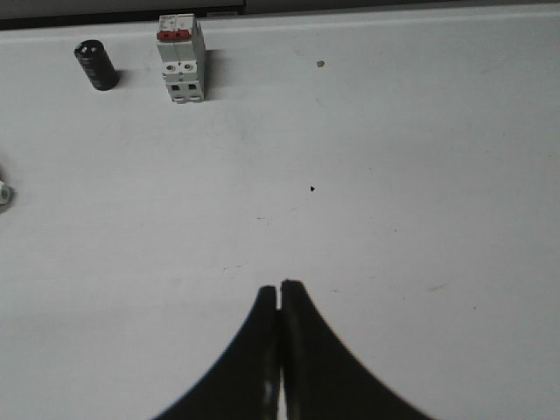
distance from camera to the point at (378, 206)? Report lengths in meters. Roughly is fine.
It's roughly 0.40 meters from the lens.
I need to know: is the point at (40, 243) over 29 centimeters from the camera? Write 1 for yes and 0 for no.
1
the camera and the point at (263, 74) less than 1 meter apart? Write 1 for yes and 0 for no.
1
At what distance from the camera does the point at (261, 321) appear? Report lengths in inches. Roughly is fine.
Roughly 4 inches.
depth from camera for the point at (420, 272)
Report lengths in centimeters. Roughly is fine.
36 centimeters, roughly.
